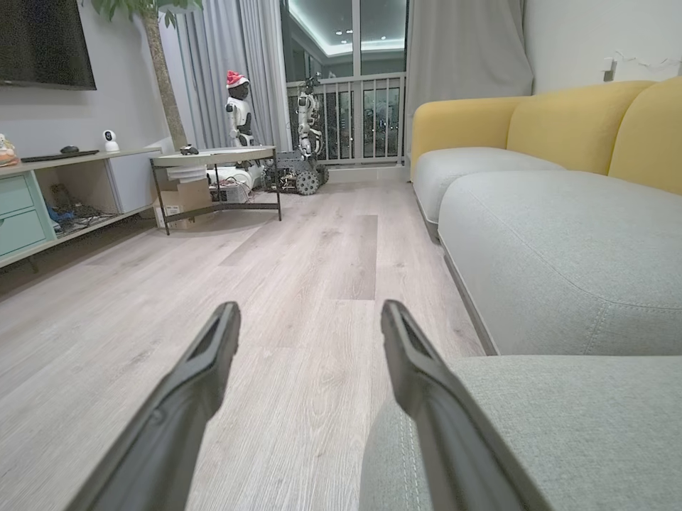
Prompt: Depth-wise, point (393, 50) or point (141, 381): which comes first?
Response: point (141, 381)

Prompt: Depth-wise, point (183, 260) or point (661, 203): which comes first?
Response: point (661, 203)

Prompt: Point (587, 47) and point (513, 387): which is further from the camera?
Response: point (587, 47)

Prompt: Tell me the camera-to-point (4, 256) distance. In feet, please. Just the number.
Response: 4.4

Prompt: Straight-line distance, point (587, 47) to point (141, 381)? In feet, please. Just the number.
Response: 9.4

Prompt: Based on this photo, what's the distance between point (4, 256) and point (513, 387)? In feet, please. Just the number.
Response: 6.1

